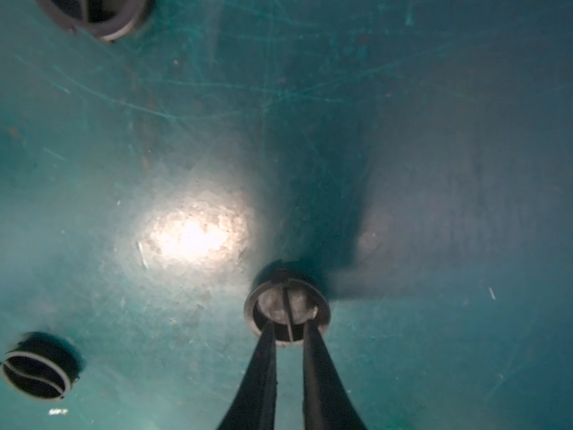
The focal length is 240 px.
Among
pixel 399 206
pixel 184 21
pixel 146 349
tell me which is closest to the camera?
pixel 184 21

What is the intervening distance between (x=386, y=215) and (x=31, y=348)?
0.177 meters

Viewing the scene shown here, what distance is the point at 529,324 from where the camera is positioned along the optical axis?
0.355 ft

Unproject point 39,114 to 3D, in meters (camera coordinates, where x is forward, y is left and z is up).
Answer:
(0.079, 0.084, 0.032)

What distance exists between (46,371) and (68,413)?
4.0 centimetres

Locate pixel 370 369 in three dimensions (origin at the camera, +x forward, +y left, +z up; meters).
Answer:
(0.123, -0.041, -0.070)

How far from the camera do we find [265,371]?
0.250 feet

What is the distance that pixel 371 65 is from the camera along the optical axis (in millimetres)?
71

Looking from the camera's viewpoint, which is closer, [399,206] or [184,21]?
[184,21]

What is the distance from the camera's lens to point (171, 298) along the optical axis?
0.110m

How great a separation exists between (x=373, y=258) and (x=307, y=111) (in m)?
0.059

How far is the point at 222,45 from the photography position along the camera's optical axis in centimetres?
7.0

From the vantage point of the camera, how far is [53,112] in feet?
0.259

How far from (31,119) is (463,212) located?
15.5 cm

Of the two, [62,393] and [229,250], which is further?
[62,393]

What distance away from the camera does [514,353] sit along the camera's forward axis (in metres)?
0.115

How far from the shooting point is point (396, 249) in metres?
0.096

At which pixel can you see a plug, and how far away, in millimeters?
(251, 301), 105 millimeters
